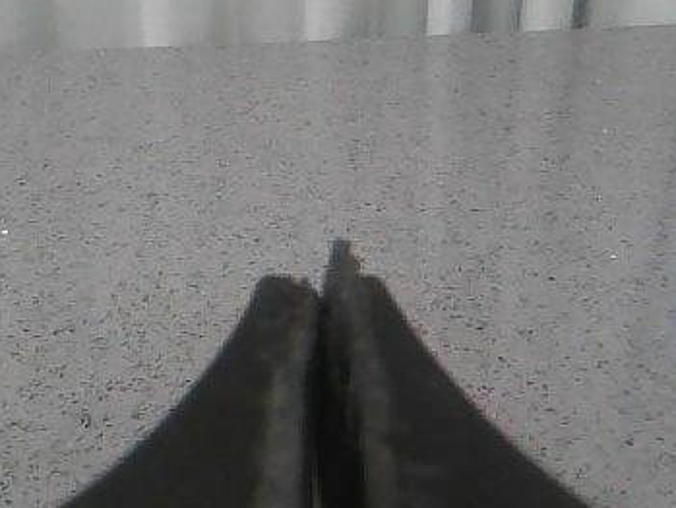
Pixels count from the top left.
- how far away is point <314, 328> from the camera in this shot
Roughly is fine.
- 109 millimeters.
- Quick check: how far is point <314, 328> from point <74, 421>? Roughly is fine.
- They're about 304 millimeters apart.
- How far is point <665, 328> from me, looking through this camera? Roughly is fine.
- Maybe 448 millimeters.
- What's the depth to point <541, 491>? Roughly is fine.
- It's about 77 millimeters away.
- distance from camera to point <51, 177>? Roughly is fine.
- 566 millimeters or so.
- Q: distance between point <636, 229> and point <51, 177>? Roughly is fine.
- I get 338 millimeters.
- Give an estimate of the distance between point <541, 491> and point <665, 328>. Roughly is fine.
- That's roughly 395 millimeters.
